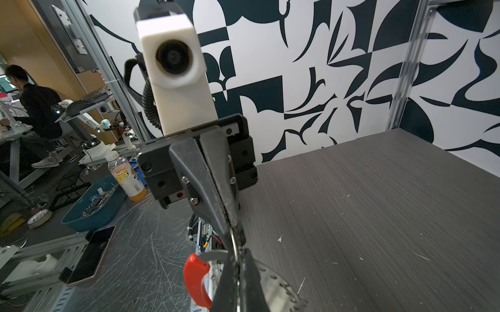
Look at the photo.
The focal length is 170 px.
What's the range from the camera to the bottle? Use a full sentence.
The bottle lies at roughly 0.629 m from the camera.
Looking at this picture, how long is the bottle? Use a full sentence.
A ruler laid along the bottle would read about 0.201 m.
